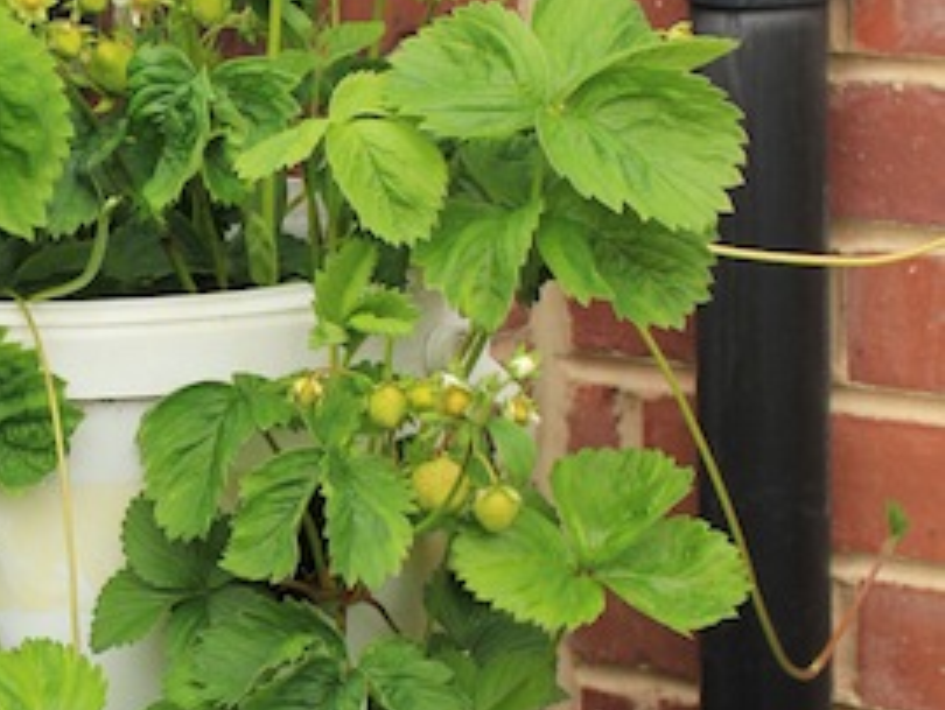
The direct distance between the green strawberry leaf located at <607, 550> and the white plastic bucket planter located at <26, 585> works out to 0.3 meters.
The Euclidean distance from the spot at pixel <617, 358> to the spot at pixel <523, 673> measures 0.5 meters.
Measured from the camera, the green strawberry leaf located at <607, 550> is 2.2 meters away.
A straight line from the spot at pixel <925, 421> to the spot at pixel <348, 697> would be 0.6 meters long.
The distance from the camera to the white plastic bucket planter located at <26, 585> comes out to 2.2 meters.
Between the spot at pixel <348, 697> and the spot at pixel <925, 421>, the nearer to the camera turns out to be the spot at pixel <348, 697>.
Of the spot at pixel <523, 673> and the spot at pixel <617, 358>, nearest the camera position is the spot at pixel <523, 673>.
